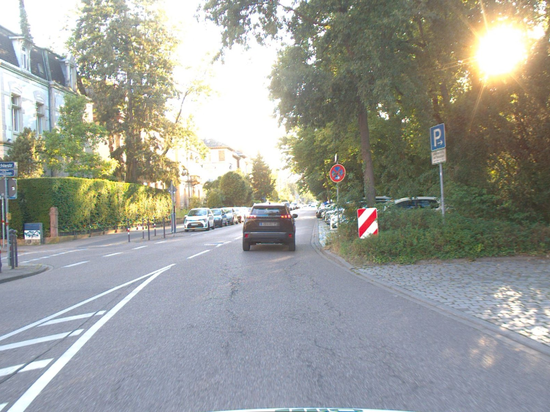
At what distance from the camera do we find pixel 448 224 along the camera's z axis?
1393 cm

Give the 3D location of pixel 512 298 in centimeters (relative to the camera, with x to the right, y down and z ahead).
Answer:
(369, 137, 854)

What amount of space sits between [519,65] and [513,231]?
4.21 metres

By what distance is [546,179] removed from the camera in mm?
13846

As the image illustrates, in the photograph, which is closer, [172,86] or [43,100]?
[43,100]

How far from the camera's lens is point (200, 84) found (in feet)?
171

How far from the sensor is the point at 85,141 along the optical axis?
3882 centimetres

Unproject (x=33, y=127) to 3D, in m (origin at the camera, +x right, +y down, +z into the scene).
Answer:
(-16.61, -5.17, 38.59)

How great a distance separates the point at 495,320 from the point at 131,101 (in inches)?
1698

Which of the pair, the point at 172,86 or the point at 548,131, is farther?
the point at 172,86

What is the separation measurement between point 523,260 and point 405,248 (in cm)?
282

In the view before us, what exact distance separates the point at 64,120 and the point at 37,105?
2.23m

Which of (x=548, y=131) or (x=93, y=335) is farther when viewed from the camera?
(x=548, y=131)

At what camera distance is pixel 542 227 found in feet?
44.9

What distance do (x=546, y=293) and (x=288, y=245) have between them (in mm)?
10154

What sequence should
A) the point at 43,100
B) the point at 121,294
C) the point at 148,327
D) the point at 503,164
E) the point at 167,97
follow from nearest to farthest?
the point at 148,327 → the point at 121,294 → the point at 503,164 → the point at 43,100 → the point at 167,97

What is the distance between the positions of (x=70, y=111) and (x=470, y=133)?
102 ft

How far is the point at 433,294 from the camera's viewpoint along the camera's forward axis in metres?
9.38

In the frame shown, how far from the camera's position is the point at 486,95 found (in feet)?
48.1

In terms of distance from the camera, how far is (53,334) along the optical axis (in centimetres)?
680

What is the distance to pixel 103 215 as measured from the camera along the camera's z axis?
3494cm

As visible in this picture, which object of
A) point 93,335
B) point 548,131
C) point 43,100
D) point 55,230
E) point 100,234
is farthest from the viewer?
point 43,100

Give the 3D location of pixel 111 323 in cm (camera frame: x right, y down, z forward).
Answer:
(-213, 145, 729)
